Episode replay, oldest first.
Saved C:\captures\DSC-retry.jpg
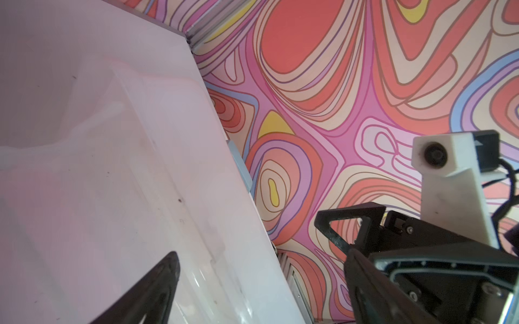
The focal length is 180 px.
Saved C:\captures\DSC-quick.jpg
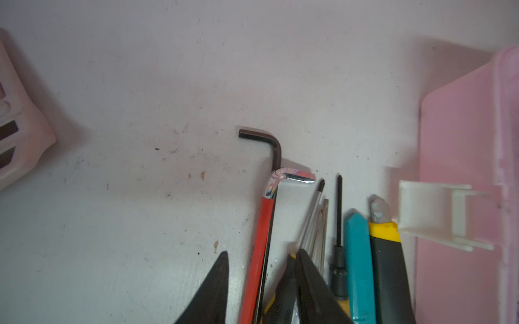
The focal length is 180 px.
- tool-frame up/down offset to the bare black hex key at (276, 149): up: 1.3 centimeters
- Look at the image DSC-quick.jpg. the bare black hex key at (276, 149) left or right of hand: right
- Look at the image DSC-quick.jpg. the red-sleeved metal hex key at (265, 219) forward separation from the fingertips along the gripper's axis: 6.4 centimeters
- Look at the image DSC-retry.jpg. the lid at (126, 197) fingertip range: 26.1 centimeters
